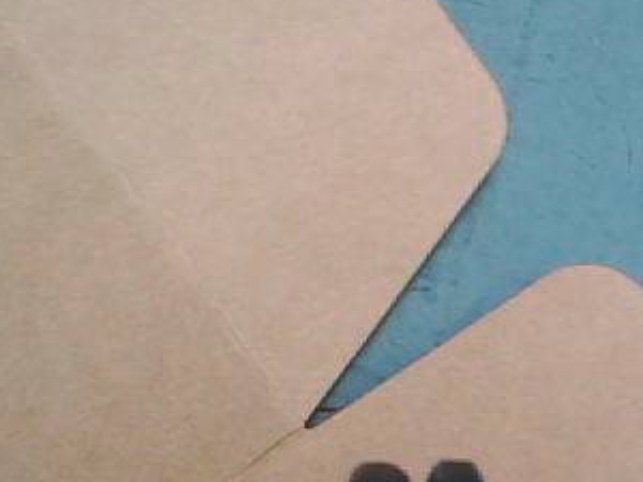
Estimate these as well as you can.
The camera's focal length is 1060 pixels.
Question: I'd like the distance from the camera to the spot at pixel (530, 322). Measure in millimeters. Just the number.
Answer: 290

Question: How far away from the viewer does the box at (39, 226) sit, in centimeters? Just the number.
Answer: 29.3

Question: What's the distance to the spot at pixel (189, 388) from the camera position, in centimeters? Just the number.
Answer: 28.4

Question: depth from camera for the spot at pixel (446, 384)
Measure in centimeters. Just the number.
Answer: 28.4

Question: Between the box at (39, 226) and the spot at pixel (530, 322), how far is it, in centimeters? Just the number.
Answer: 13.6

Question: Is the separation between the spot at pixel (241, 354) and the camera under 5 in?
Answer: No

